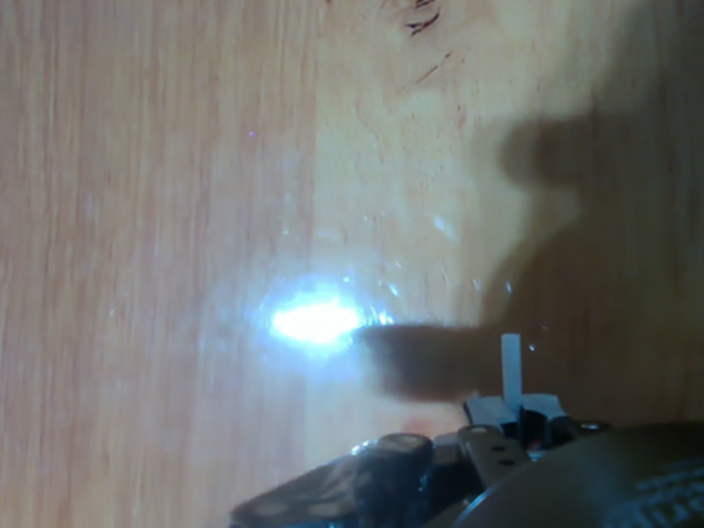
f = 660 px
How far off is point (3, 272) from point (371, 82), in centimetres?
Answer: 17.1 centimetres.
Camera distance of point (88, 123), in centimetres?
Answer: 28.1 centimetres.
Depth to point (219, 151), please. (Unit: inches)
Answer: 10.9 inches.
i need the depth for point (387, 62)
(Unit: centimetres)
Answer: 27.1 centimetres.
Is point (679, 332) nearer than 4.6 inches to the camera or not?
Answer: No.
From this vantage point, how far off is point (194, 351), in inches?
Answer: 11.1 inches.
